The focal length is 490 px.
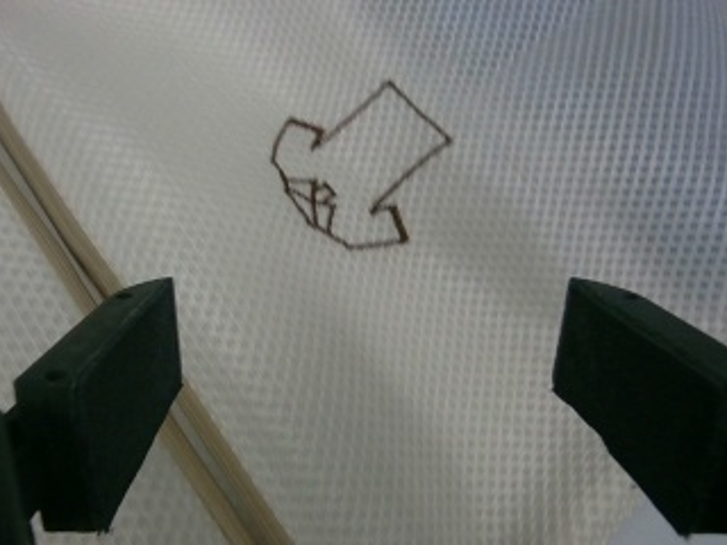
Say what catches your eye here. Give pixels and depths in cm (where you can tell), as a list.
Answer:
- arrow [357,171]: 17.7 cm
- mesh [550,137]
- zipper [51,228]: 14.1 cm

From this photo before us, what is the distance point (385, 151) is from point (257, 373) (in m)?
0.09

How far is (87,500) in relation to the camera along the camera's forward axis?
6.4cm

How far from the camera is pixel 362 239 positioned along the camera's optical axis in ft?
0.56

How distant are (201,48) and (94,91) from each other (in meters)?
0.04

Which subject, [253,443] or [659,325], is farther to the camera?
[253,443]

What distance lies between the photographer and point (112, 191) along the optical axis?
15.0 cm

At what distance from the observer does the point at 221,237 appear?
155 mm

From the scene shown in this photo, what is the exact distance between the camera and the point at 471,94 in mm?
186

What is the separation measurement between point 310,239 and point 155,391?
88 millimetres

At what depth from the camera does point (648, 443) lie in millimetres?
80

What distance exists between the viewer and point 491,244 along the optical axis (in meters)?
0.18

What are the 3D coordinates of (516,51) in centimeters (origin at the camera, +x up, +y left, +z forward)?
(8.3, -5.7, 18.8)

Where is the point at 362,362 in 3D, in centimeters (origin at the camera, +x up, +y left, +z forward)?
(-2.8, 0.1, 15.7)

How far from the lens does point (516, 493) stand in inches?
6.16

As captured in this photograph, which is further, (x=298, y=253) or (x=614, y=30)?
(x=614, y=30)

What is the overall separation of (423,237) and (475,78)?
64 millimetres
